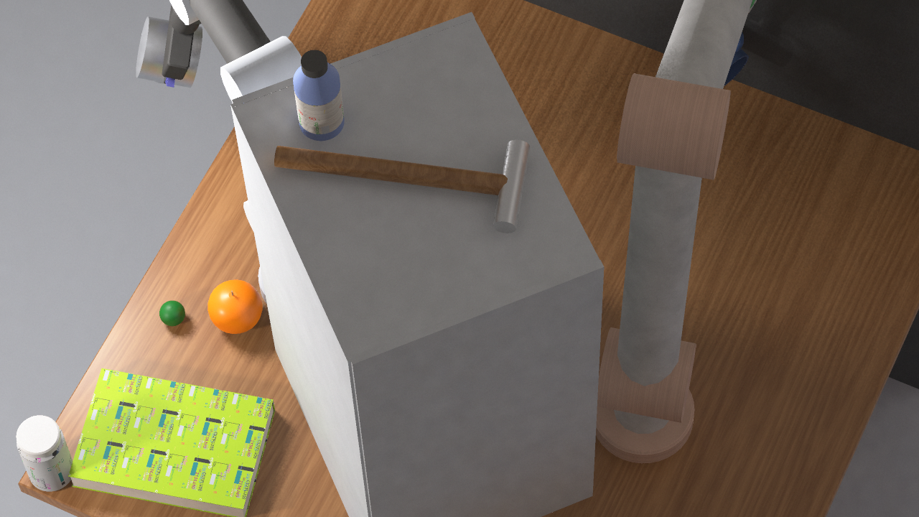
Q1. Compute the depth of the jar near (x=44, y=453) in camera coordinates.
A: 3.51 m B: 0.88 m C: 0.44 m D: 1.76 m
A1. A

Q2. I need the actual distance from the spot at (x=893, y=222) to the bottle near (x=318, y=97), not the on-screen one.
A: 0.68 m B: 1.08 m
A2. B

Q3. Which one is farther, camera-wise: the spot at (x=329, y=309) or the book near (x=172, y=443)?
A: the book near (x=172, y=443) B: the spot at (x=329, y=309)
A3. A

